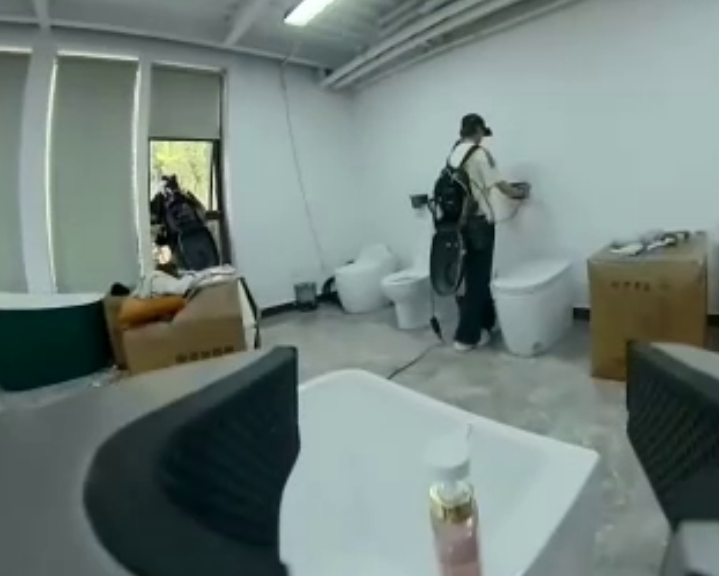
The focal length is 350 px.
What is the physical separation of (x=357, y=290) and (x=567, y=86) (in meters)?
2.502

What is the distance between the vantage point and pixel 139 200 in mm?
2986

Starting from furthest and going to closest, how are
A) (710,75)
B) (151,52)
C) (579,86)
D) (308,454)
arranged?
(151,52) > (579,86) > (710,75) > (308,454)

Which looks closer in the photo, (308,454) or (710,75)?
(308,454)

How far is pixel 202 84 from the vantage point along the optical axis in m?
3.086

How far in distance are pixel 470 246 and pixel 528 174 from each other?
837 mm

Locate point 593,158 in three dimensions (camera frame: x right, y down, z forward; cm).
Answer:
(157.9, -82.5, 190.5)

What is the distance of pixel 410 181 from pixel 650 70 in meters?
2.369

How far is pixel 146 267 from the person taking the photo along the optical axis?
3.094 metres

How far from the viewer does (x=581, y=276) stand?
2221 millimetres

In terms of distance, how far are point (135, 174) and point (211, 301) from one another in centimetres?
164.8

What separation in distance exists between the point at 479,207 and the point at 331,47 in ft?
8.642

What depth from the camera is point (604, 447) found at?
1204 mm

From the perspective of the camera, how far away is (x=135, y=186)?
295.0 cm

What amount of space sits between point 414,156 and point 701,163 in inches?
97.54

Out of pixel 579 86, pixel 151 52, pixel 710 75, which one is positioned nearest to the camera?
pixel 710 75

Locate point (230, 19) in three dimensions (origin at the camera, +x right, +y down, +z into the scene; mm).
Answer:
(-1344, -2298, 2613)

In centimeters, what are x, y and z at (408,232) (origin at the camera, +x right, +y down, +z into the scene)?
(47.9, -55.0, 351.2)

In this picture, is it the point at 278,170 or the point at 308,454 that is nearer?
the point at 308,454

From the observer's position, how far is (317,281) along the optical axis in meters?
3.920

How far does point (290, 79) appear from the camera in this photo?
3.413 m

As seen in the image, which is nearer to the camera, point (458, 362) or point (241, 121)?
point (458, 362)

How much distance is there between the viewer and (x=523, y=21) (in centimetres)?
196.0
